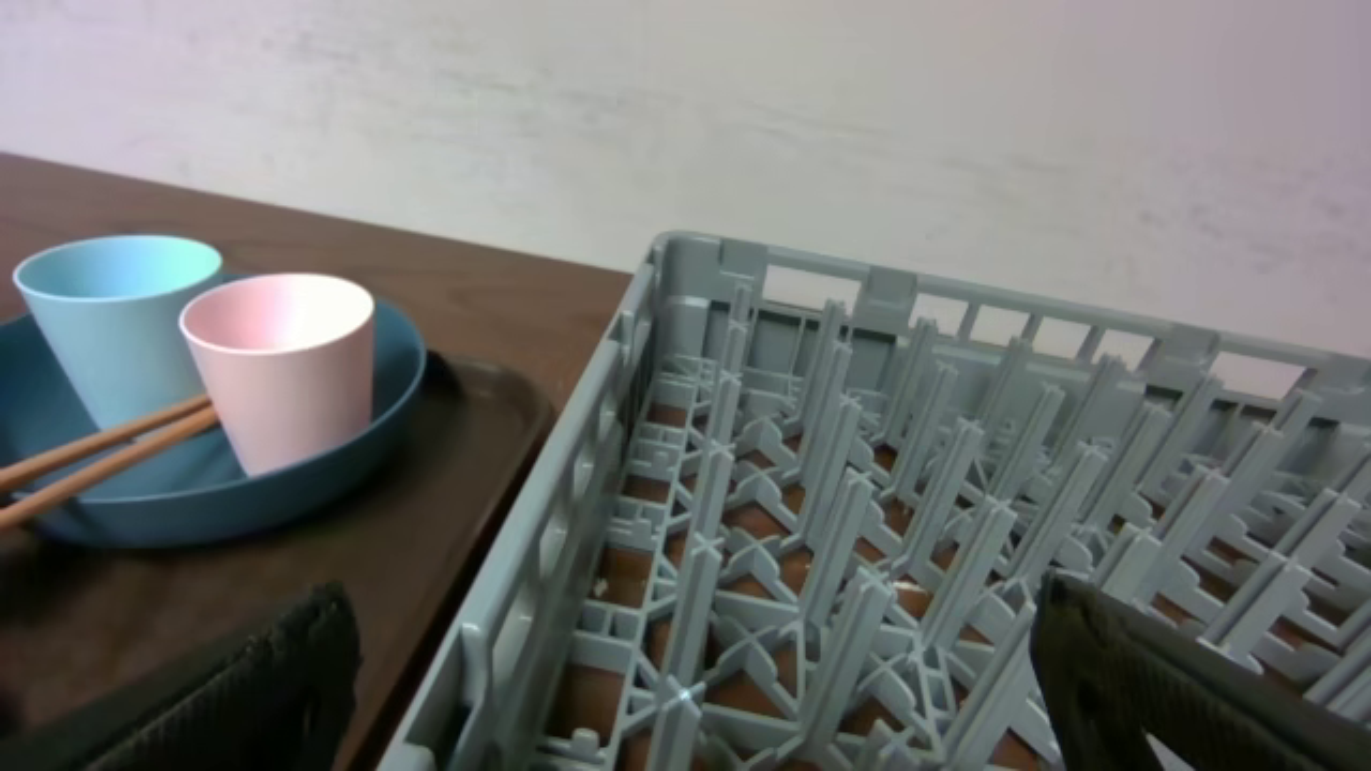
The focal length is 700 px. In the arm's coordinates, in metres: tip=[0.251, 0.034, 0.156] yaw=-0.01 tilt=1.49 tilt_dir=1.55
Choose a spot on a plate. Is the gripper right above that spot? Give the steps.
Plate: pixel (183, 502)
Spot straight below the gripper: below the picture
Offset right in the picture ≈ -0.174 m
Offset up in the picture ≈ 0.136 m
Picture right, in the arm's axes = (cos(yaw), sin(yaw)) = (cos(-0.01), sin(-0.01)) = (1.000, -0.010)
Picture up, in the arm's axes = (-sin(yaw), cos(yaw)) = (0.010, 1.000)
Move = offset right × picture right + offset up × picture up = -0.174 × (1.000, -0.010) + 0.136 × (0.010, 1.000) = (-0.173, 0.138) m
Goal = tip + move = (0.251, 0.034) + (-0.173, 0.138) = (0.078, 0.172) m
Distance to move = √((-0.173)² + 0.138²) = 0.221 m
Lined up (within 0.02 m)? 0.221 ≥ 0.02, so no
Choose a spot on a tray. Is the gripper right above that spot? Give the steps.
Tray: pixel (108, 611)
Spot straight below the gripper: below the picture
Offset right in the picture ≈ -0.203 m
Offset up in the picture ≈ 0.121 m
Picture right, in the arm's axes = (cos(yaw), sin(yaw)) = (cos(-0.01), sin(-0.01)) = (1.000, -0.010)
Picture up, in the arm's axes = (-sin(yaw), cos(yaw)) = (0.010, 1.000)
Move = offset right × picture right + offset up × picture up = -0.203 × (1.000, -0.010) + 0.121 × (0.010, 1.000) = (-0.202, 0.123) m
Goal = tip + move = (0.251, 0.034) + (-0.202, 0.123) = (0.049, 0.157) m
Distance to move = √((-0.202)² + 0.123²) = 0.237 m
Lined up (within 0.02 m)? 0.237 ≥ 0.02, so no
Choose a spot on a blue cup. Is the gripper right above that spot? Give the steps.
Blue cup: pixel (93, 324)
Spot straight below the gripper: below the picture
Offset right in the picture ≈ -0.240 m
Offset up in the picture ≈ 0.197 m
Picture right, in the arm's axes = (cos(yaw), sin(yaw)) = (cos(-0.01), sin(-0.01)) = (1.000, -0.010)
Picture up, in the arm's axes = (-sin(yaw), cos(yaw)) = (0.010, 1.000)
Move = offset right × picture right + offset up × picture up = -0.240 × (1.000, -0.010) + 0.197 × (0.010, 1.000) = (-0.238, 0.199) m
Goal = tip + move = (0.251, 0.034) + (-0.238, 0.199) = (0.013, 0.233) m
Distance to move = √((-0.238)² + 0.199²) = 0.310 m
Lined up (within 0.02 m)? 0.310 ≥ 0.02, so no
